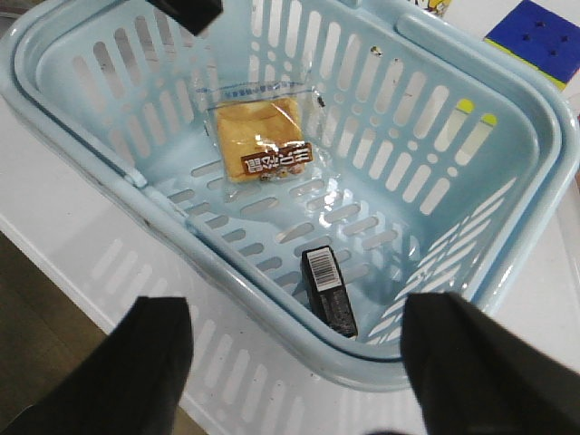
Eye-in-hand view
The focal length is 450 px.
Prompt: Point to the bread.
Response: [263, 139]

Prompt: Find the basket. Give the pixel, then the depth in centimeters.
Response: [507, 164], 31 cm

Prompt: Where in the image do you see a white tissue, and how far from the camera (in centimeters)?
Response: not visible

